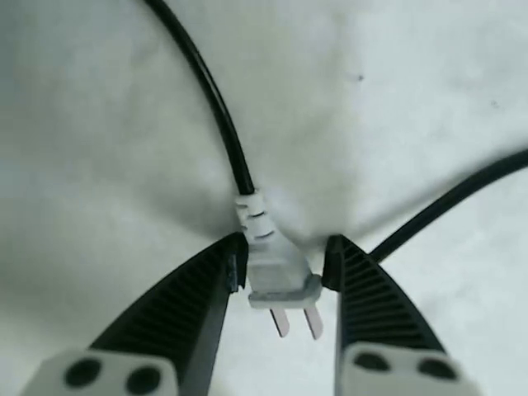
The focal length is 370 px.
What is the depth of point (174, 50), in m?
0.090
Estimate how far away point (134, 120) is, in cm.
10.0
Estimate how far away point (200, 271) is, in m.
0.108
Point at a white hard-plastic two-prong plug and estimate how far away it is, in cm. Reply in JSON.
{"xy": [283, 282], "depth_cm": 12.2}
